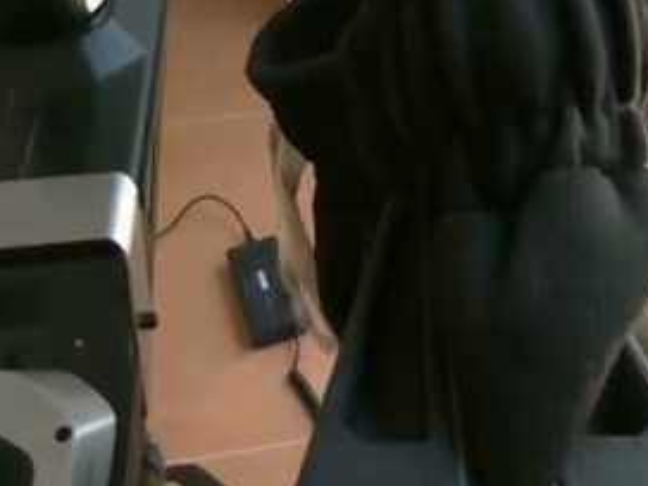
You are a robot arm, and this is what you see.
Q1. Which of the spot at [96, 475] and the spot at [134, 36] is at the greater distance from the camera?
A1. the spot at [134, 36]

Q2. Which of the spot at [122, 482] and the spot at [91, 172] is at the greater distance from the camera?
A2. the spot at [91, 172]

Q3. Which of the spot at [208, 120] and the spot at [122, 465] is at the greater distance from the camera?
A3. the spot at [208, 120]

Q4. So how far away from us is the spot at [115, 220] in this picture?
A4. About 441 millimeters from the camera.

